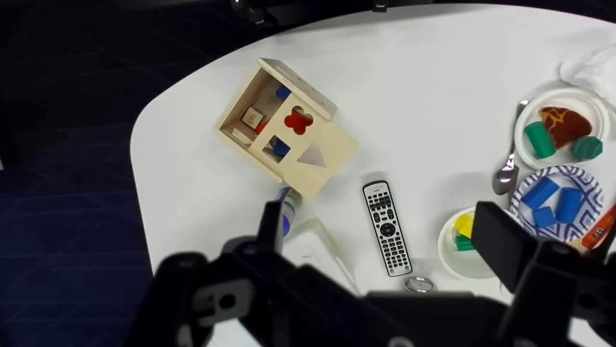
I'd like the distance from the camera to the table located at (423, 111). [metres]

about 0.651 metres

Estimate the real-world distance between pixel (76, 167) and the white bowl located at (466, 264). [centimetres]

about 171.3 centimetres

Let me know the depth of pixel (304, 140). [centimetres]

about 53.5 centimetres

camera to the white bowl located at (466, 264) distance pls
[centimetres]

about 72.5 centimetres

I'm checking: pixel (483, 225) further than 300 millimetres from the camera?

no

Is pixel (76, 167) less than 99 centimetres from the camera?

no

